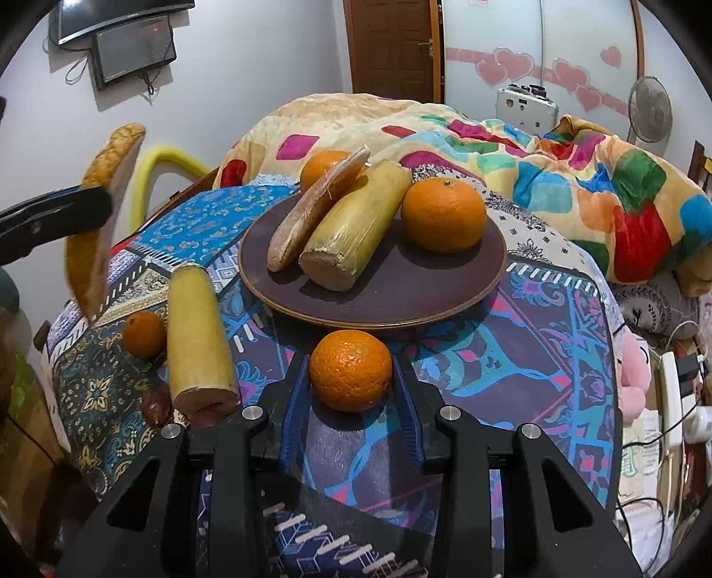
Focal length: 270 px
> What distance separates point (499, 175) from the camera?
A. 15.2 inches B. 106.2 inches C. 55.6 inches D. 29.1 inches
A
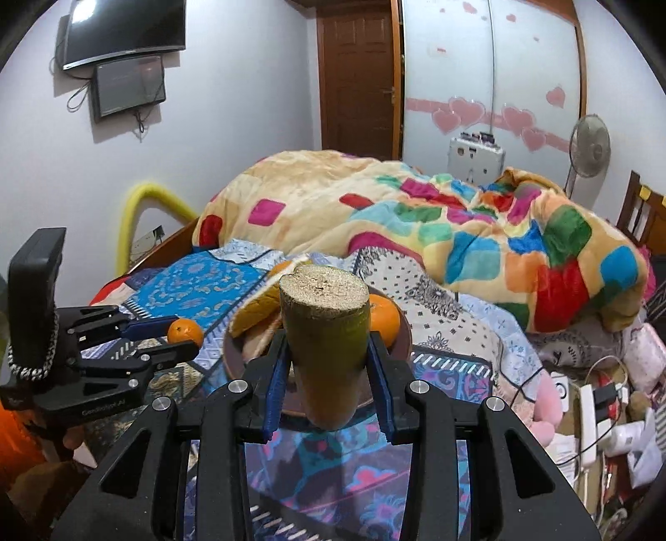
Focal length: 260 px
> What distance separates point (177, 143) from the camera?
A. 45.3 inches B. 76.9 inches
A
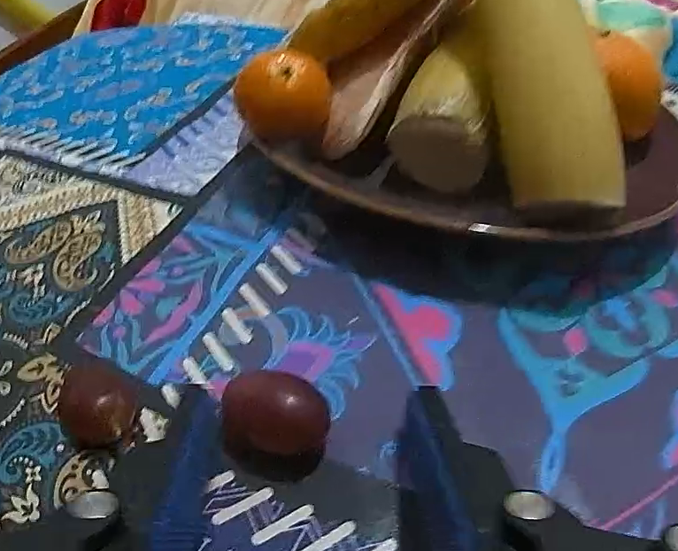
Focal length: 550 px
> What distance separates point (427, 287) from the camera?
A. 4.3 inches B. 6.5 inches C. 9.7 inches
B
